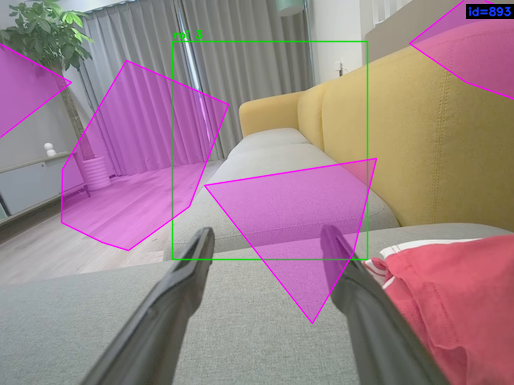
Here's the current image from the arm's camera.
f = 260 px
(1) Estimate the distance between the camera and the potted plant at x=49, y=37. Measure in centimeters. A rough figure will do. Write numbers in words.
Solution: Two hundred sixty-three centimetres.
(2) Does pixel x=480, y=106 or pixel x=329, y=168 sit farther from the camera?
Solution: Pixel x=329, y=168.
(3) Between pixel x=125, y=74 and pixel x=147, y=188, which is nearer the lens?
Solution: Pixel x=147, y=188.
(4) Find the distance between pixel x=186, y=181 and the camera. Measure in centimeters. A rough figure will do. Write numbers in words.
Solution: Two hundred seventy-eight centimetres.
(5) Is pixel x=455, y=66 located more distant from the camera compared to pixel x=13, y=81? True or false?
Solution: False.
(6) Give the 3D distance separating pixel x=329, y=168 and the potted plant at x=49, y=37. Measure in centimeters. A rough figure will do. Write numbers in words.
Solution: Three hundred seventeen centimetres.
